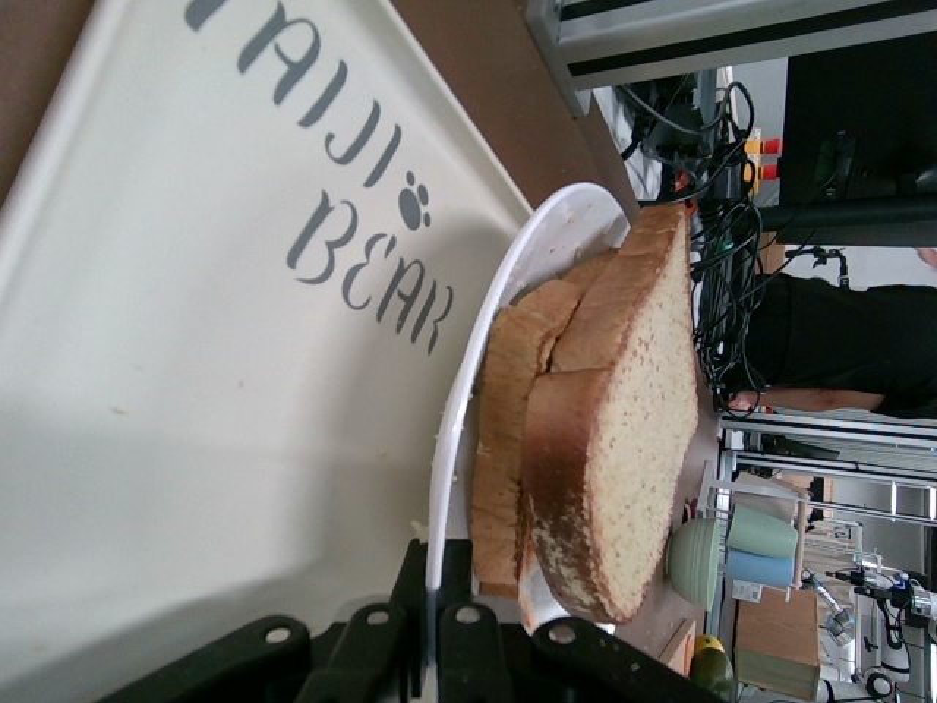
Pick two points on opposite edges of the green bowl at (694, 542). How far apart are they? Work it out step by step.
Real size ≈ 10.5 cm
Edge pixels: (692, 520), (692, 602)
Size in pixels = 602 - 520 = 82 px
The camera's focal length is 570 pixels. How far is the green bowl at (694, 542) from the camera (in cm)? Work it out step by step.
Distance from the camera = focal length · real size / size in pixels = 570 · 10.5 / 82 = 73.0 cm
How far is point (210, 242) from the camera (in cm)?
13.1
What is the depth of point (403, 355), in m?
0.200
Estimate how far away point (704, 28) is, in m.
0.271
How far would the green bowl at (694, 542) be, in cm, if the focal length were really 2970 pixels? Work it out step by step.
Distance from the camera = focal length · real size / size in pixels = 2970 · 10.5 / 82 = 380.3 cm
